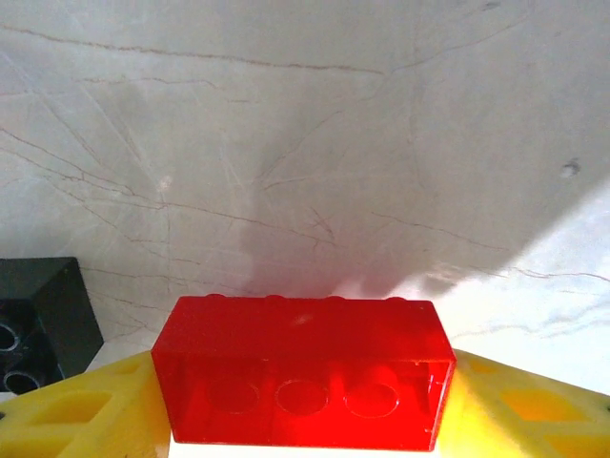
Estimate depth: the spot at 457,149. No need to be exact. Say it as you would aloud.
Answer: nine centimetres
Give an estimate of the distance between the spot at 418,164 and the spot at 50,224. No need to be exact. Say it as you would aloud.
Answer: ten centimetres
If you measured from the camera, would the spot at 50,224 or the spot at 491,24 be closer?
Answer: the spot at 491,24
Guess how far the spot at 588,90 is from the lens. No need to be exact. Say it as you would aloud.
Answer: nine centimetres
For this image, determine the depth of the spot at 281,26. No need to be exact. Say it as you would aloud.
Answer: eight centimetres
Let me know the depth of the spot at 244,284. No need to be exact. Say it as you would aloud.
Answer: eleven centimetres
